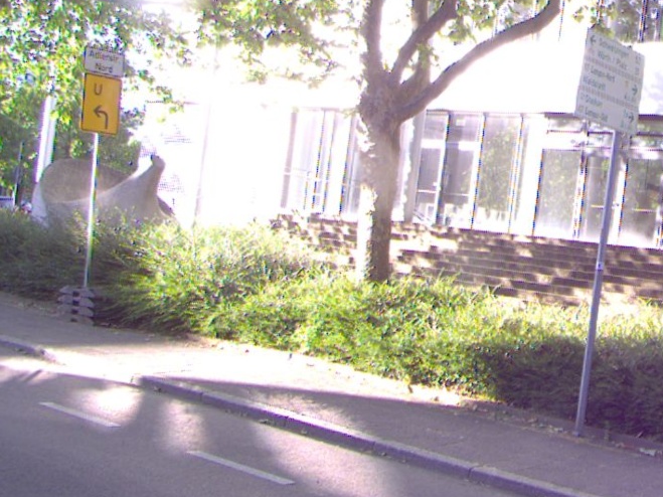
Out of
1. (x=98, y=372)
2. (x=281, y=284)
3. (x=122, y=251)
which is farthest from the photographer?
(x=122, y=251)

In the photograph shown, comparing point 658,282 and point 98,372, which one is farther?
point 658,282

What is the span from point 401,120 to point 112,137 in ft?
14.4

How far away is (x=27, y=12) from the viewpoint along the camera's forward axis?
70.8 feet

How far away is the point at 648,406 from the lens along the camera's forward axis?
8680mm

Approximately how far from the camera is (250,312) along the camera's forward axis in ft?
41.2

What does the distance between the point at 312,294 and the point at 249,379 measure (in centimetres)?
230

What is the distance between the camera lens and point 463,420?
9393 millimetres

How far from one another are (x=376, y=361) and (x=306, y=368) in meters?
0.93

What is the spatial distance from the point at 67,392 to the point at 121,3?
12.0 metres

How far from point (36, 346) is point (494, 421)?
544 centimetres

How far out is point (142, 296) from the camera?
1386 cm

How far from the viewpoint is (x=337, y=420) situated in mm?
9117

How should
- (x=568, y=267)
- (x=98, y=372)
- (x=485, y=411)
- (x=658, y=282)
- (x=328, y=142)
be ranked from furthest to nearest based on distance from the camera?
(x=328, y=142) > (x=568, y=267) > (x=658, y=282) > (x=98, y=372) > (x=485, y=411)

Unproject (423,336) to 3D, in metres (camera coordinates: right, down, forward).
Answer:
(1.02, 0.94, 11.09)

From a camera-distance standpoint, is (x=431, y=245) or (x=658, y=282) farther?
(x=431, y=245)

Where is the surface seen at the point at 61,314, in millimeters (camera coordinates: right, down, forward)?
(-3576, 898, 15140)

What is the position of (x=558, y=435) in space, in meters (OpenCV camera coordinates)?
(2.08, 1.66, 8.96)

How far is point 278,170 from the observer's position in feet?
106

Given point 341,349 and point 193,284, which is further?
point 193,284

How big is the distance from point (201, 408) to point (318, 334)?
249 cm

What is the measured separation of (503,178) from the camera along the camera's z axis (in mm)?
36183

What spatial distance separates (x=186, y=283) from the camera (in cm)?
1345
